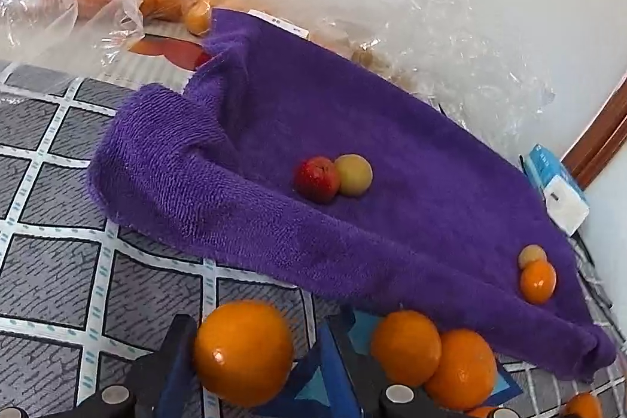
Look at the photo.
- If the photo were rotated 180 degrees, which side would the purple towel near column 196, row 168 end up on, left or right?
= right
- From the camera's angle, does the smooth orange near column 242, row 357 head right if it's pushed away from the dull yellow-brown round fruit near column 355, row 173?
= no
- If an ultrasonic sensor beside the lens pinged both, which echo would return last: the dull yellow-brown round fruit near column 355, row 173 or the smooth orange near column 242, row 357?
= the dull yellow-brown round fruit
- If a gradient fades the image to black at its bottom edge, which of the smooth orange near column 242, row 357 or the dull yellow-brown round fruit near column 355, row 173 would be dimmed more?
= the smooth orange
